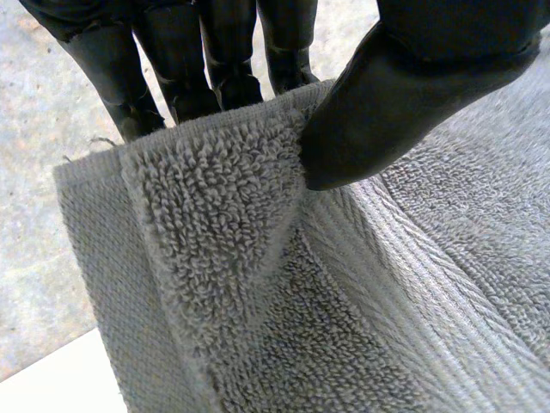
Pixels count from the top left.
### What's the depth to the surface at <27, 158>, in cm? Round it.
The depth of the surface at <27, 158> is 44 cm.

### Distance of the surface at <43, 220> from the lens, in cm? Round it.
The surface at <43, 220> lies at roughly 46 cm from the camera.

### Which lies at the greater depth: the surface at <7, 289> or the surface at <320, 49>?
When the surface at <7, 289> and the surface at <320, 49> are compared by camera distance, the farther is the surface at <320, 49>.

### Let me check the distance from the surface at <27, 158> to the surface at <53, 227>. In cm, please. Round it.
A string stretched from the surface at <27, 158> to the surface at <53, 227> would measure 10 cm.

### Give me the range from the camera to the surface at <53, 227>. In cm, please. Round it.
The surface at <53, 227> lies at roughly 46 cm from the camera.

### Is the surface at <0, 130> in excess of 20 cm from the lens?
yes

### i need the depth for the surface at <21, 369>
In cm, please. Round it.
Measured from the camera, the surface at <21, 369> is 45 cm away.

